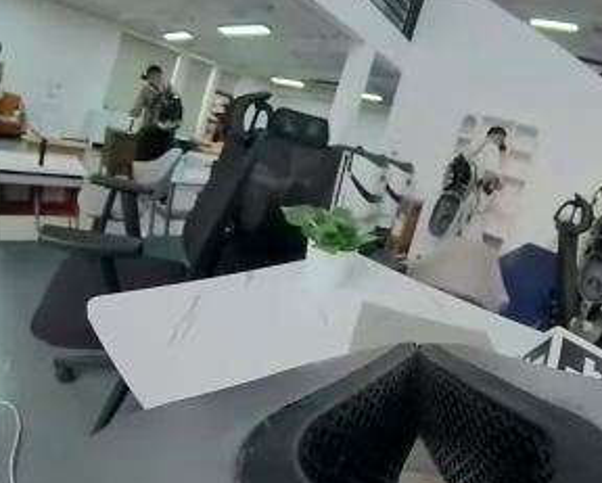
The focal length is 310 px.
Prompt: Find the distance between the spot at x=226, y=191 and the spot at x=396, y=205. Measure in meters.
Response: 2.81 metres

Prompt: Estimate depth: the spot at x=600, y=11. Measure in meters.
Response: 3.15 metres

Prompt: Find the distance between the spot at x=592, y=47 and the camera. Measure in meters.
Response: 3.95 metres

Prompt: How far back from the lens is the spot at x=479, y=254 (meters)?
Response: 1.30 metres

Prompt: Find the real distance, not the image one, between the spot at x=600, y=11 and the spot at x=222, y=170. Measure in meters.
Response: 7.27 metres

